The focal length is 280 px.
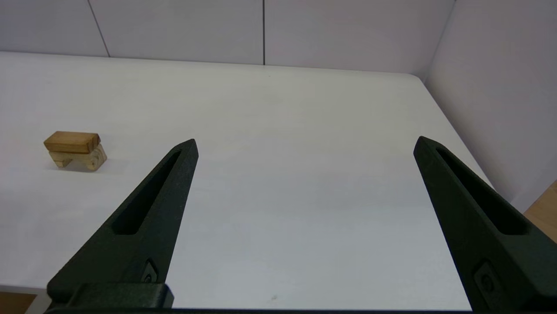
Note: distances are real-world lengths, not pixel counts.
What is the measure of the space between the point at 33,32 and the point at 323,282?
0.892 meters

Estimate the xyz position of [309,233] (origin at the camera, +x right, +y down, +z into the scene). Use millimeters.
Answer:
(38, 94, 356)

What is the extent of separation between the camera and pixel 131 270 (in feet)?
0.223

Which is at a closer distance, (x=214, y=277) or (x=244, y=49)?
(x=214, y=277)

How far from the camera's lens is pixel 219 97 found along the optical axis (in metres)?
0.605

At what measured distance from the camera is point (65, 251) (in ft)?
1.072

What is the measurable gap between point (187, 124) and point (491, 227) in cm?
51.2

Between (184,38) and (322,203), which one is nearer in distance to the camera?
(322,203)

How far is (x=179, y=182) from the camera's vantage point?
10.1 centimetres

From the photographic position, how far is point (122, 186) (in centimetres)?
40.6

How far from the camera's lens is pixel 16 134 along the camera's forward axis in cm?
48.9

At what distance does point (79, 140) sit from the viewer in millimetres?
408

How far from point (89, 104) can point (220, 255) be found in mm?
456

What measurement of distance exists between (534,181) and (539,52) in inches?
7.17

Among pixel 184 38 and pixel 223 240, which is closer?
pixel 223 240

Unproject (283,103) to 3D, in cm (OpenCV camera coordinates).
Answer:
(0.9, -11.5, 59.0)

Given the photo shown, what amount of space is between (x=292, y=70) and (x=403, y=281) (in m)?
0.555

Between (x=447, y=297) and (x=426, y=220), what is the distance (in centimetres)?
10.3

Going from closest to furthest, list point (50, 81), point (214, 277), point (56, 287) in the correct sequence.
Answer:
point (56, 287) → point (214, 277) → point (50, 81)

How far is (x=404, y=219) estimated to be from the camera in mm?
376

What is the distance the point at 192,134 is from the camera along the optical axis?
0.501 m

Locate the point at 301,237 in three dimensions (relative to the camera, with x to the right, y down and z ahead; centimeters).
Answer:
(2.8, 9.8, 35.1)

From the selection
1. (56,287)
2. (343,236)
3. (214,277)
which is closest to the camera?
(56,287)
